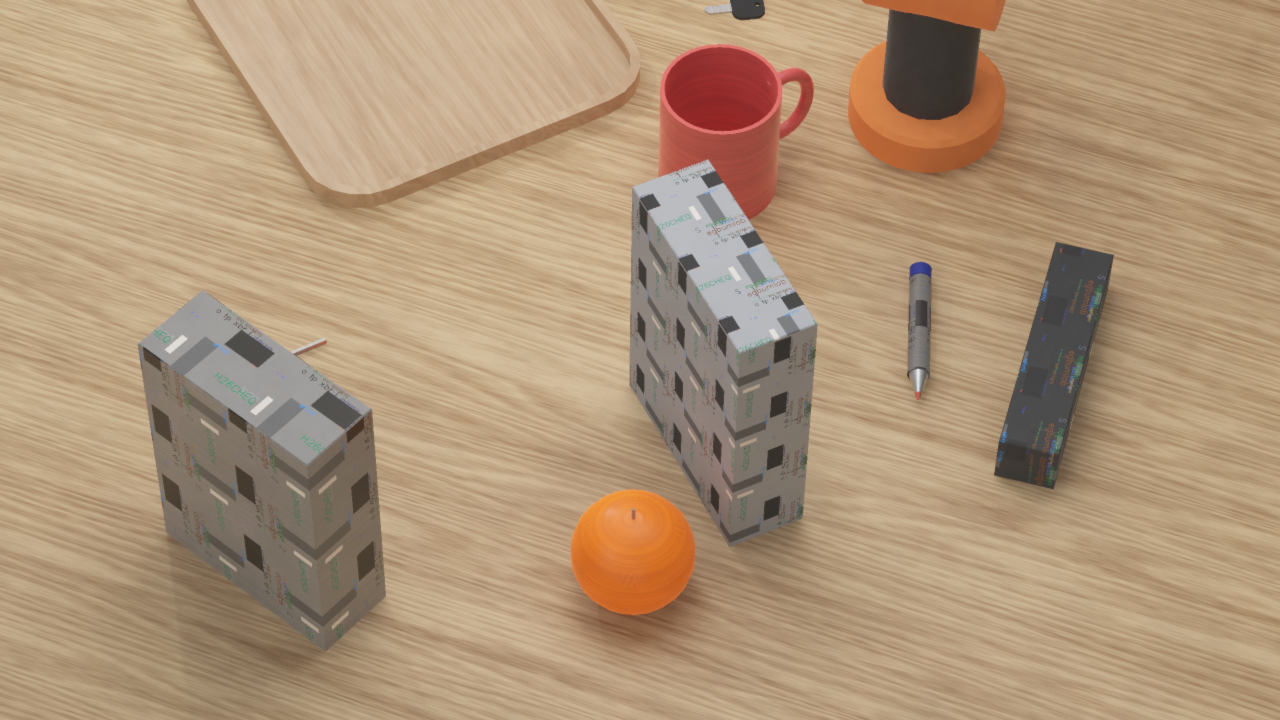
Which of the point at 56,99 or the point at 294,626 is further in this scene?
the point at 56,99

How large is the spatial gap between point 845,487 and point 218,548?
43.3 centimetres

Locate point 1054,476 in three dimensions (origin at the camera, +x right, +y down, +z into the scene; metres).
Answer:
(0.285, 0.080, 2.536)

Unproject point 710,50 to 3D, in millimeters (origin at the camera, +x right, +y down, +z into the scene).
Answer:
(51, -224, 2669)

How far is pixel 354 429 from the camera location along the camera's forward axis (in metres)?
2.319

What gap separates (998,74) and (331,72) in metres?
0.501

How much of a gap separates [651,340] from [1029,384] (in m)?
0.267

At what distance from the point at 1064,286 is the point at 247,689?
25.38 inches

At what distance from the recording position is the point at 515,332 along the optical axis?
2.629 m

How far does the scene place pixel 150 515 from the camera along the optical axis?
252.6cm

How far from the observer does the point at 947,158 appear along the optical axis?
271.2cm

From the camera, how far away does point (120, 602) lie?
248.1 cm

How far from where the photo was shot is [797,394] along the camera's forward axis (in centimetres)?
241.2

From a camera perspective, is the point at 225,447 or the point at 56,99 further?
the point at 56,99

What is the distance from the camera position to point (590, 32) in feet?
9.212

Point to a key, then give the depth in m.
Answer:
(739, 9), 2.825 m

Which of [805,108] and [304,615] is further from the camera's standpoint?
[805,108]

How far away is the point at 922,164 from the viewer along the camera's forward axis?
8.908ft
